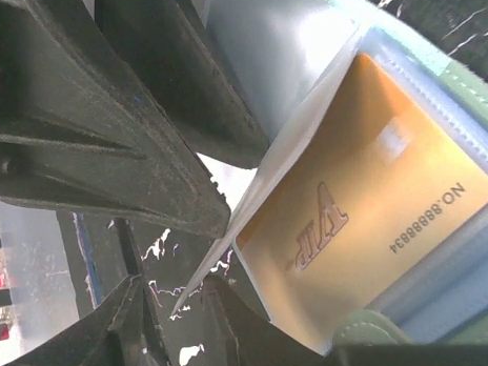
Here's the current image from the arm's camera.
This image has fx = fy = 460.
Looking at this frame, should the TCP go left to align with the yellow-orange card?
No
